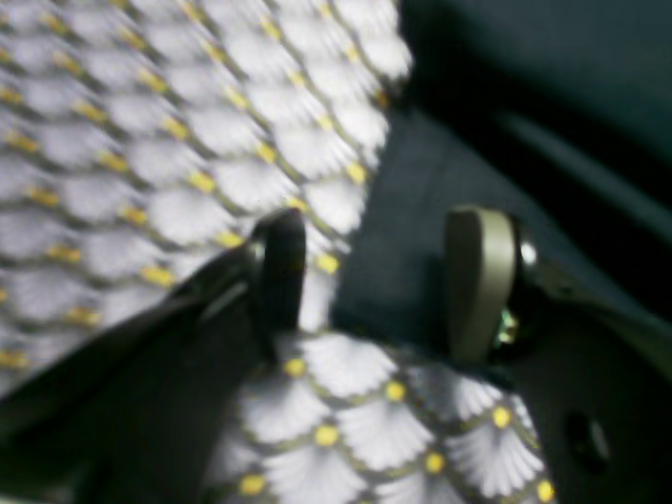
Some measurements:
From the viewpoint of this photo, the spot at pixel x=261, y=43 is 18cm away.
Behind the spot at pixel x=460, y=395, at a greater camera distance, sits the spot at pixel x=225, y=220, by 2cm.
The vector from the spot at pixel x=233, y=232 to the spot at pixel x=391, y=196 has a length of 6cm.
Straight-line distance, the spot at pixel x=261, y=43 to the spot at pixel x=460, y=395: 17cm.
Looking through the camera, the spot at pixel x=406, y=258 is about 14cm away.
